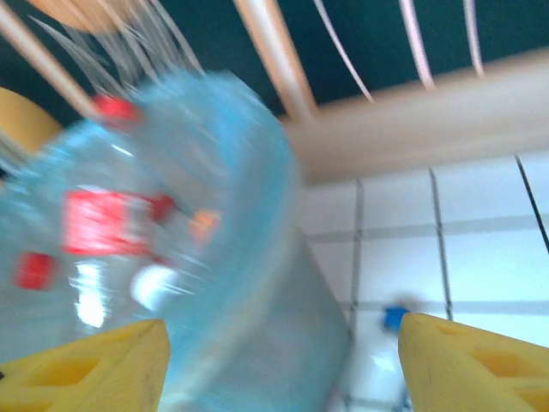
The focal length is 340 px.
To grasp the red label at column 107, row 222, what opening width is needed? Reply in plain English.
The estimated width of the red label at column 107, row 222 is 6.6 cm.

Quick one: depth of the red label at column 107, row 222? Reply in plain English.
From the lens, the red label at column 107, row 222 is about 24.8 cm away.

